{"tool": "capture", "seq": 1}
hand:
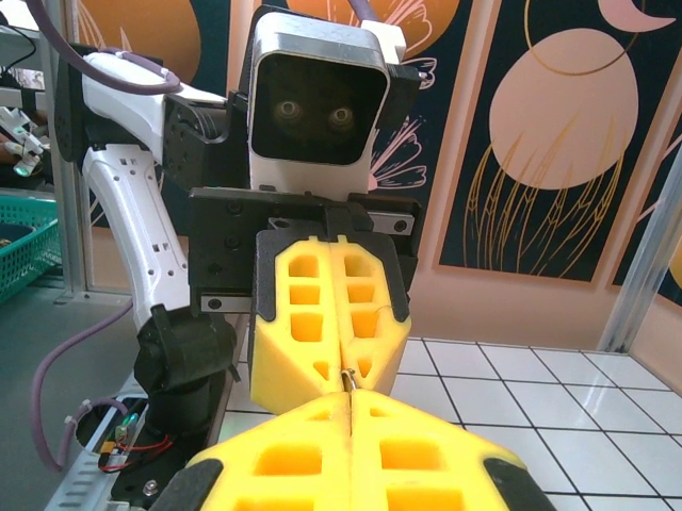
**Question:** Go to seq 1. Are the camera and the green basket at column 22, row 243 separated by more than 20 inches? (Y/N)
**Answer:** Y

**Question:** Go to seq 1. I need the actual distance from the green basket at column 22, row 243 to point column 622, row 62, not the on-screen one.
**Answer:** 38.2 inches

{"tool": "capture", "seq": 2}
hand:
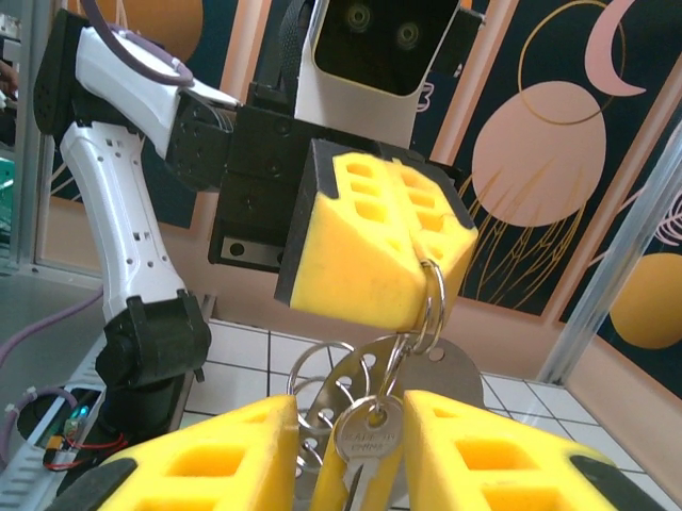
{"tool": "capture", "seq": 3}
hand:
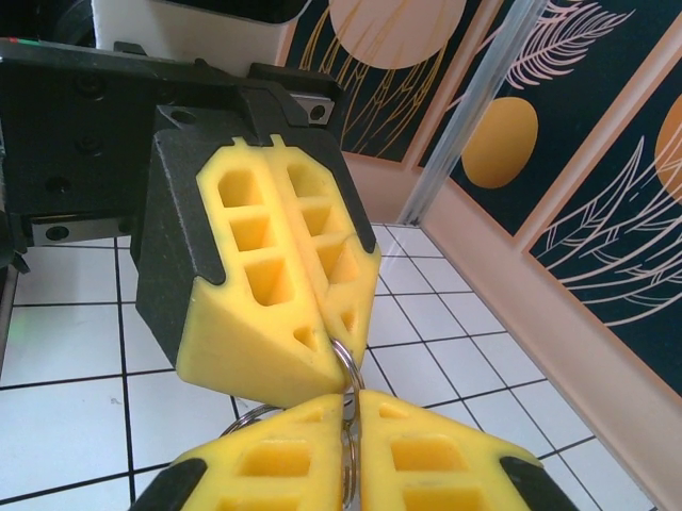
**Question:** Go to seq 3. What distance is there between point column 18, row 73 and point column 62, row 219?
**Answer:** 1.8 inches

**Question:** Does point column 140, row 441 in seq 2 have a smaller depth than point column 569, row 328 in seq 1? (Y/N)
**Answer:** Y

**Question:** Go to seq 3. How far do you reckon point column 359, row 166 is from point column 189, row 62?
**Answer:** 29.1 inches

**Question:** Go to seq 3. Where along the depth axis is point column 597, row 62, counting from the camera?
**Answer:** 26.0 inches

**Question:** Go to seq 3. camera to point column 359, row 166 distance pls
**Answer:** 33.5 inches

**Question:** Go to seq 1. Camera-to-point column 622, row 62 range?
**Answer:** 26.2 inches

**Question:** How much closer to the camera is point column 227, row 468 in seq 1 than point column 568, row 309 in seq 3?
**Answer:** 24.8 inches

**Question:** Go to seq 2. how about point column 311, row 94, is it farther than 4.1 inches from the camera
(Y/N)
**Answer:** Y

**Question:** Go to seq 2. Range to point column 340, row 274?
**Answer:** 4.2 inches

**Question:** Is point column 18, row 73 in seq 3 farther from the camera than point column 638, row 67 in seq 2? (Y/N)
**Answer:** N

